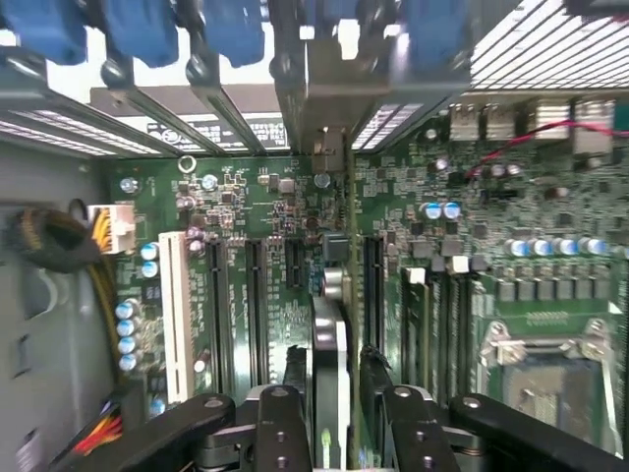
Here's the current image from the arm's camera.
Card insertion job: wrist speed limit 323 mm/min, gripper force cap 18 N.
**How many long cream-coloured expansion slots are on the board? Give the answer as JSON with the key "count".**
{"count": 1}

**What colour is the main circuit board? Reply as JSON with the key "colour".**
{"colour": "green"}

**Check whether the distance from the camera to the motherboard at x=265, y=197 exceeds 89 mm.**
Yes

**Give me the depth of the surface at x=258, y=153. A rough figure will do.**
195 mm, roughly.

**Q: distance between the surface at x=275, y=356 and the motherboard at x=265, y=197? A rough figure will do.**
That's roughly 84 mm.

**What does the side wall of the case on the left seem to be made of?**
Grey metal

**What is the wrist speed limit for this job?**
The wrist speed limit is 323 mm/min.

